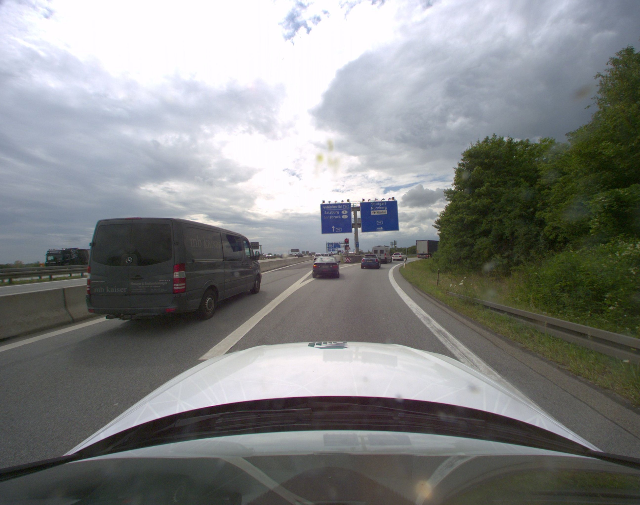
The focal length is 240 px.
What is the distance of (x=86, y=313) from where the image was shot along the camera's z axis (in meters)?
3.55

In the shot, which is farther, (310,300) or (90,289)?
(310,300)

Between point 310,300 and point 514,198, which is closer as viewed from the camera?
point 310,300

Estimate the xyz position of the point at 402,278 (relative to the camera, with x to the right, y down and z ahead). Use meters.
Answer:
(4.64, 1.61, 14.16)

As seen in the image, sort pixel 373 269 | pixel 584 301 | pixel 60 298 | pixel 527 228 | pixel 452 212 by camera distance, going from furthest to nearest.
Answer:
pixel 373 269 → pixel 452 212 → pixel 527 228 → pixel 584 301 → pixel 60 298

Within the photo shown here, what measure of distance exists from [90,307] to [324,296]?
239 inches

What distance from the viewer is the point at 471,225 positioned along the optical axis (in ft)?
52.9

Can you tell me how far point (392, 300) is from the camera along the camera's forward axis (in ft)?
24.7

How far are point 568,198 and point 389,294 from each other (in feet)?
26.3

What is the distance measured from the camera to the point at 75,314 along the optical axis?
11.7 feet

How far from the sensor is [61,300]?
355cm

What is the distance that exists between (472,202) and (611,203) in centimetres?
868

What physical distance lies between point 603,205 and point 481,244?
690cm

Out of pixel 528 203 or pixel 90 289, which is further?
pixel 528 203

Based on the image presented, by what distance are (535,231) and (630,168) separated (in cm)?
519

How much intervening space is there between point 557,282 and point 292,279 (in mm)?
11610

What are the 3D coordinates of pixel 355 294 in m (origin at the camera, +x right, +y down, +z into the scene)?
(1.12, 1.55, 8.74)

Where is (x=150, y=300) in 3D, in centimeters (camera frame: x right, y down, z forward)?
(-286, 81, 393)

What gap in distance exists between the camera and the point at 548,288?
22.8 feet

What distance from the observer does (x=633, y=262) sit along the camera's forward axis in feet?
17.8

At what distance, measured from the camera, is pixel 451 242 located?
16.7 metres

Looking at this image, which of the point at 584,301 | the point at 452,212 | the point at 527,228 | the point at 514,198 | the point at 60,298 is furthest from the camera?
the point at 452,212

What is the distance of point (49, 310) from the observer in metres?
3.59
